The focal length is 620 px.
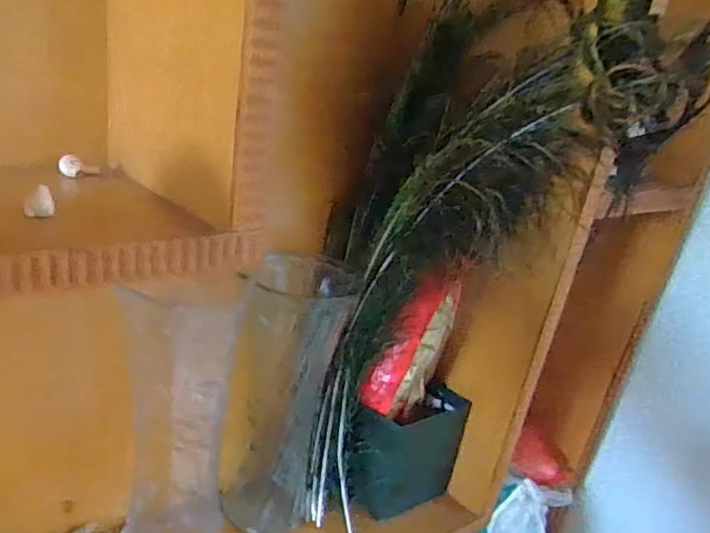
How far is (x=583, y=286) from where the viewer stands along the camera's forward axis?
863 millimetres

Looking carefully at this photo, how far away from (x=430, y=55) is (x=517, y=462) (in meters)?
0.50

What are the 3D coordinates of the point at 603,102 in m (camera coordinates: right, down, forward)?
(0.190, -0.125, 0.548)

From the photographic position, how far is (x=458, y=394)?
2.364ft

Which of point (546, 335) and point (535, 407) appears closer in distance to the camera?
point (546, 335)

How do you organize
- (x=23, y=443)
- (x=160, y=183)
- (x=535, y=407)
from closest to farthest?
(x=160, y=183)
(x=23, y=443)
(x=535, y=407)

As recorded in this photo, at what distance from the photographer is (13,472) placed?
1.727ft

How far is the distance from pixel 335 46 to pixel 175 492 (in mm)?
443

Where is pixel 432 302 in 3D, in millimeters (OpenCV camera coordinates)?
(71, 39, 624)

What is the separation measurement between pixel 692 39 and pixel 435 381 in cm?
40.3

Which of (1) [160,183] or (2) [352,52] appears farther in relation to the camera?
(2) [352,52]

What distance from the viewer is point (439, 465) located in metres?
0.72

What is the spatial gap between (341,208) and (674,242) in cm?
38.6

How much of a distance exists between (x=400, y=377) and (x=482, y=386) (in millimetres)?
101

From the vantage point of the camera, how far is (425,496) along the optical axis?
713 millimetres

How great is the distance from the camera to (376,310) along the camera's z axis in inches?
25.28

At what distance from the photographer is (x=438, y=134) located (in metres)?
0.59

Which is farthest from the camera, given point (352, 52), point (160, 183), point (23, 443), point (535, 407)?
point (535, 407)

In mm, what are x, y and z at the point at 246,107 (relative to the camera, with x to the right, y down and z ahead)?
(-59, -81, 332)

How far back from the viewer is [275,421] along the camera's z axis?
2.000 ft

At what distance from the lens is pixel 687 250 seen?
38.05 inches

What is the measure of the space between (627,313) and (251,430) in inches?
19.20

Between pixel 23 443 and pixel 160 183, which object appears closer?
pixel 160 183
